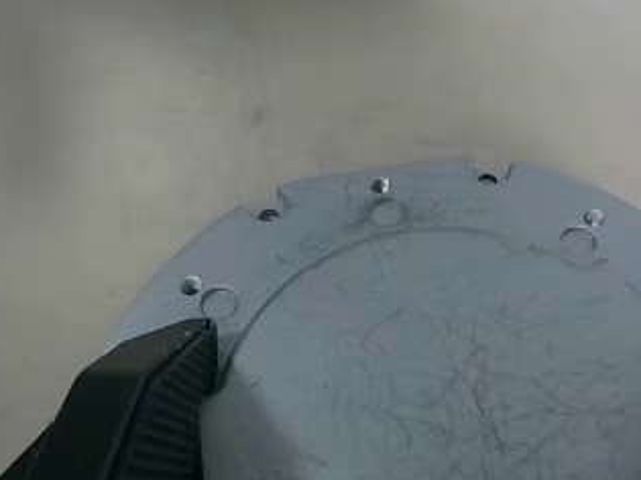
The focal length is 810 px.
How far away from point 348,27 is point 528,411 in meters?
0.098

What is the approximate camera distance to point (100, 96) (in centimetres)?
15.2

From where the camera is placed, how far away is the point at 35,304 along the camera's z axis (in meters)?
0.128

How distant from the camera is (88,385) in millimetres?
76

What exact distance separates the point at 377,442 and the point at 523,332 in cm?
2.2

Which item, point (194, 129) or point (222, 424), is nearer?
point (222, 424)

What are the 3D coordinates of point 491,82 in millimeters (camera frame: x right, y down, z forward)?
(33, -31, 156)

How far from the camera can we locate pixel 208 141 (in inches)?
5.81

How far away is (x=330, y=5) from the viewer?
0.166 metres

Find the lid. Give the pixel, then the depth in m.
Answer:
(473, 444), 0.086 m

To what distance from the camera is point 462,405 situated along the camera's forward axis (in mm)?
89

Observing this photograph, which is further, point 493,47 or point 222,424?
point 493,47

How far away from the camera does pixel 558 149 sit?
0.148 meters

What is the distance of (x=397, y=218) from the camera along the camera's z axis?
4.26 inches

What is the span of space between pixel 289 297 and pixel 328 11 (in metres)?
0.085

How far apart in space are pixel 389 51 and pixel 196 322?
8.3cm

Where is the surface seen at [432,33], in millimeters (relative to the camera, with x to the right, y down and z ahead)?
(23, -42, 162)
